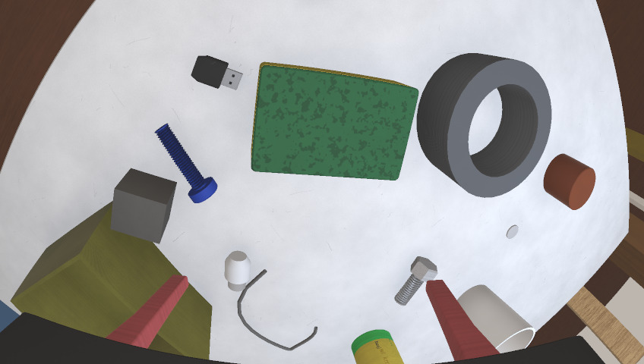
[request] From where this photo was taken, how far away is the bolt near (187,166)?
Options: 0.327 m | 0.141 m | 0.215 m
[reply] 0.215 m
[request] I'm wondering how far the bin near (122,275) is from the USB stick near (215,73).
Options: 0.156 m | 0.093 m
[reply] 0.156 m
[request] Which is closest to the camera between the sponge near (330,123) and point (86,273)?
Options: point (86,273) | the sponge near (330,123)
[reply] the sponge near (330,123)
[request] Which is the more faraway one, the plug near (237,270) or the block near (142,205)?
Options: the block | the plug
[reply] the plug
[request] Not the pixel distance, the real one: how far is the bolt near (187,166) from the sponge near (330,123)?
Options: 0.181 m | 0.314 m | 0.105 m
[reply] 0.105 m
